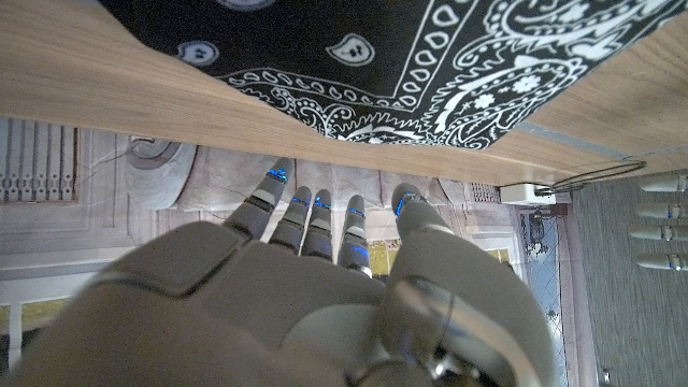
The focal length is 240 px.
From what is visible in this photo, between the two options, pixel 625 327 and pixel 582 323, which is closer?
pixel 582 323

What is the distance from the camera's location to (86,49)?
0.609 feet

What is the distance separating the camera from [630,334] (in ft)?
4.172

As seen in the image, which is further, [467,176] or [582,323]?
[582,323]

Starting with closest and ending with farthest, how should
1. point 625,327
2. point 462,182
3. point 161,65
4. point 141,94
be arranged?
point 161,65
point 141,94
point 462,182
point 625,327

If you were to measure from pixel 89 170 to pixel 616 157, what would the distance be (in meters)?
0.849

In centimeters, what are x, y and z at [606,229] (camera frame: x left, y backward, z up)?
(-150.5, -139.3, -14.9)

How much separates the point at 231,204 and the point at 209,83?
0.735 feet

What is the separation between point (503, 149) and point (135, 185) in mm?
579

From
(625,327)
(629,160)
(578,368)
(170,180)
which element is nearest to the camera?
(170,180)

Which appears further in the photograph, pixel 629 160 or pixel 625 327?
pixel 625 327

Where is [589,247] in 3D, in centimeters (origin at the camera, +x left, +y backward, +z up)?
(-144.1, -142.8, -25.3)

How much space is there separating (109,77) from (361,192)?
0.386 metres

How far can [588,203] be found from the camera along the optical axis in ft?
4.780

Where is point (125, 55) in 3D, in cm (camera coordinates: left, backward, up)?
(17.7, -19.0, 10.7)

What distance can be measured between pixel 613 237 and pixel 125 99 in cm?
209.9

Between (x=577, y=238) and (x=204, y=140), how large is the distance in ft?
3.501

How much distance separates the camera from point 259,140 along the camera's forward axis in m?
0.362

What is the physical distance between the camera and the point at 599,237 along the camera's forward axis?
4.620ft

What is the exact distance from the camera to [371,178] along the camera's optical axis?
51.6 centimetres

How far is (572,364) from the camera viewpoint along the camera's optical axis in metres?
0.723

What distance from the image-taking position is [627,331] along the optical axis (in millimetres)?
1280

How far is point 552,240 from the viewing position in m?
0.759
